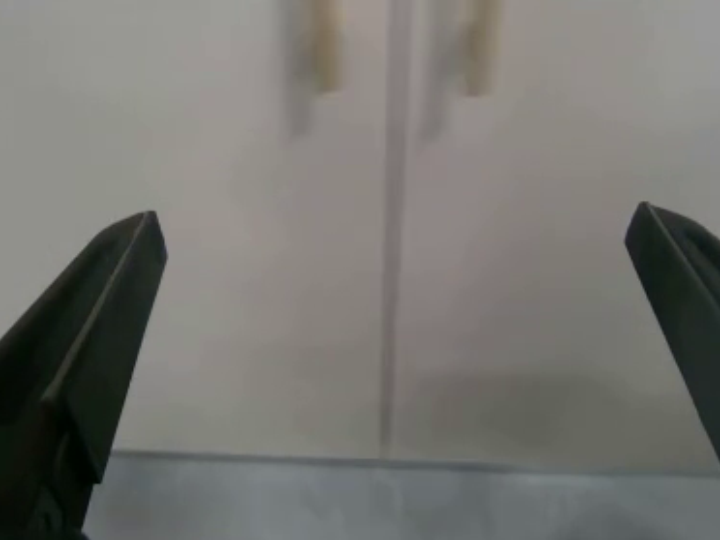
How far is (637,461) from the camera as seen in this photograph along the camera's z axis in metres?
0.691

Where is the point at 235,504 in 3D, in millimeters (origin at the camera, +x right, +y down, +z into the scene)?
(-155, 291, 789)

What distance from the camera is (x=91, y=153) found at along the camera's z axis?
40.8 cm

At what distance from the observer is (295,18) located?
340 mm

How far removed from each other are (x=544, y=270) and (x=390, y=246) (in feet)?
0.390

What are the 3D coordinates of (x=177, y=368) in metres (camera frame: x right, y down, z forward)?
(-0.168, 0.090, 0.579)

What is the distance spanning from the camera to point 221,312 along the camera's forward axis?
0.520 m

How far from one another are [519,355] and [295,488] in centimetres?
38.9

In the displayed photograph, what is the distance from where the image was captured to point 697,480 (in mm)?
804

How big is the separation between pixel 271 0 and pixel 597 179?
0.233m

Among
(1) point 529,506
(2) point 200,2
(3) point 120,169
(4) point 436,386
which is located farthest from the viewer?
(1) point 529,506

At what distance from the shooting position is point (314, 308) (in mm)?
514

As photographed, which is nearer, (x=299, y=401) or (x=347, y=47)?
(x=347, y=47)

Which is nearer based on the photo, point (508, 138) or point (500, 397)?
point (508, 138)

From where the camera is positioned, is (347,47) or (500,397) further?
(500,397)

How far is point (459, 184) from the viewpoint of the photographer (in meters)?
0.420

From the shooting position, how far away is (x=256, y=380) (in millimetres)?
590

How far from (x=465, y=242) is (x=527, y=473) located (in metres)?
0.472

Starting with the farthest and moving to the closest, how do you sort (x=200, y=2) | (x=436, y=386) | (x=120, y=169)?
(x=436, y=386)
(x=120, y=169)
(x=200, y=2)

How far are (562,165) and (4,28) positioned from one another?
0.341m

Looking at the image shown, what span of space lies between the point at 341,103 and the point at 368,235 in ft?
0.357

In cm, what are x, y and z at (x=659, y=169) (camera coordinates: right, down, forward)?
(19.3, -6.5, 40.7)

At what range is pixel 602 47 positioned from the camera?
348mm
